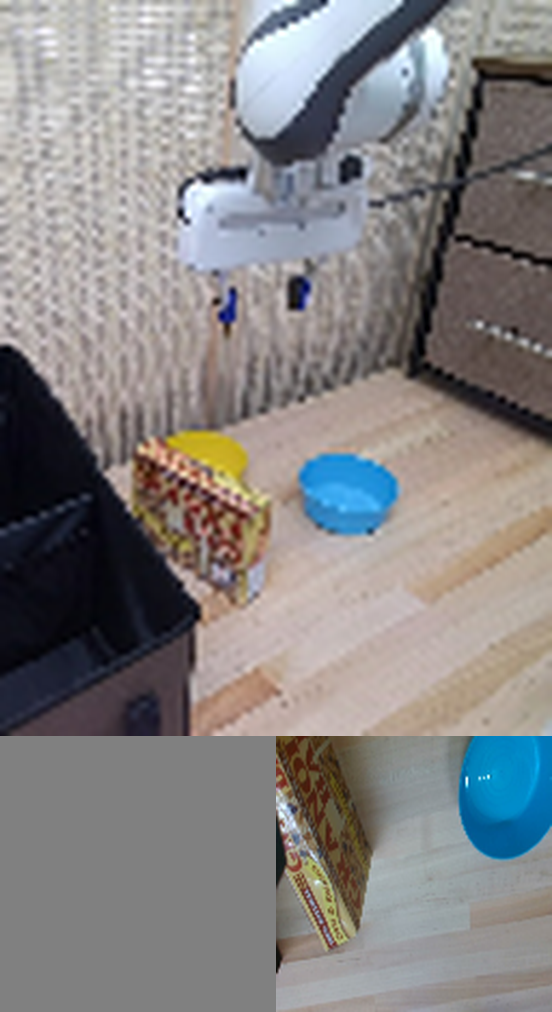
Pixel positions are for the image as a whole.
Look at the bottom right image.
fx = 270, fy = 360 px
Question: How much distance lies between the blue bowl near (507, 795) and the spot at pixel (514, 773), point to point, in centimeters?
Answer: 2

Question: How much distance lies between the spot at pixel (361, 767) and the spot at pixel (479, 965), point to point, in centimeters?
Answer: 27

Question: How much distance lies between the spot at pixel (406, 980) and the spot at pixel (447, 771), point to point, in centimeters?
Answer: 24

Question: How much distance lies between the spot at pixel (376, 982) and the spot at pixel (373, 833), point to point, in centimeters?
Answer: 18

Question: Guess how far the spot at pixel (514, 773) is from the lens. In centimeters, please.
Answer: 30

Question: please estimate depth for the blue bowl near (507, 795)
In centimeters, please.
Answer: 30

